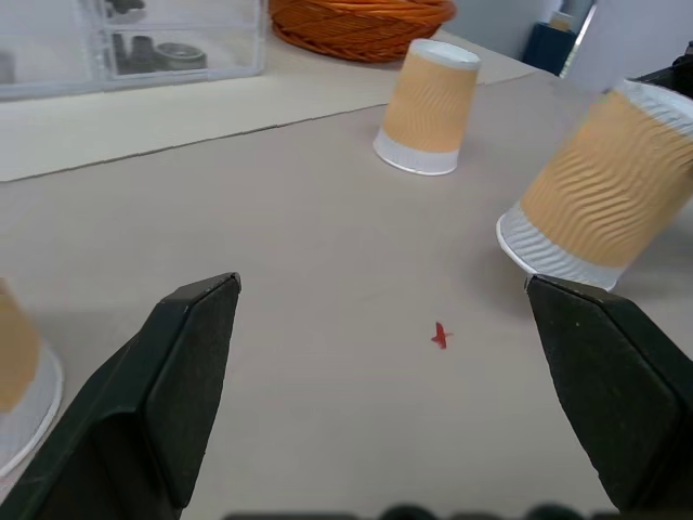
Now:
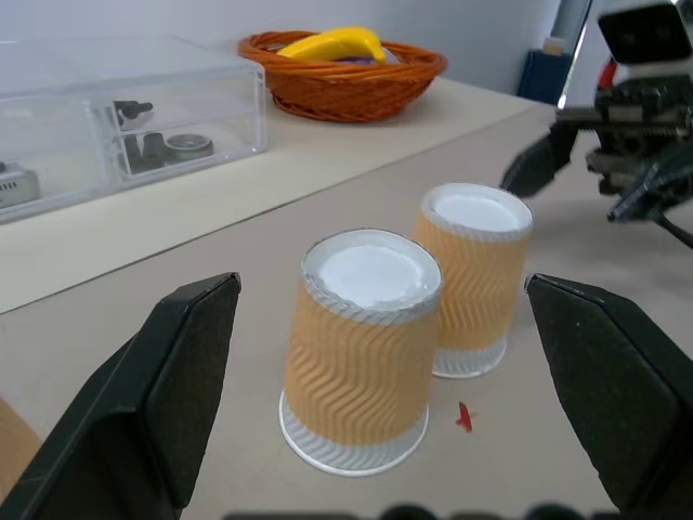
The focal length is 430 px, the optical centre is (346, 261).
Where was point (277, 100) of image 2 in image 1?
[277, 27]
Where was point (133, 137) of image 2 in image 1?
[121, 35]
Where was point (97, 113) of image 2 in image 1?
[84, 1]
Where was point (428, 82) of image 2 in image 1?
[434, 28]
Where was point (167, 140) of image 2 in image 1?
[157, 45]
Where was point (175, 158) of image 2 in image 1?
[166, 66]
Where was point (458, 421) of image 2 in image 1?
[433, 339]
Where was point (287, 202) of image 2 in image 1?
[280, 125]
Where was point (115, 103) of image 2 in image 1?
out of view
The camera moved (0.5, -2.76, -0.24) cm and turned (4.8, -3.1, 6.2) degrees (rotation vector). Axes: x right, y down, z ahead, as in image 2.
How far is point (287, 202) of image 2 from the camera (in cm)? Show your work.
Match in image 1: (280, 125)
Lens distortion: small
Without the rotation = (280, 125) rotated by (-4.8, 3.1, -6.2) degrees = (293, 171)
Shift in y = 171 − 202 = -31 px
Pixels from centre = 171 − 261 = -90 px
Depth = (focal length × move down − pixels from centre × move ahead) / shift = (430 × (-2.76) − (-90) × (-0.24)) / (-31) = (-1186.8 − 21.6) / (-31) = -1208.4 / (-31) = 39.0 cm
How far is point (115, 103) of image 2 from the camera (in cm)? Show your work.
Match in image 1: out of view, so can't triangulate
Depth ≈ 34.9 cm
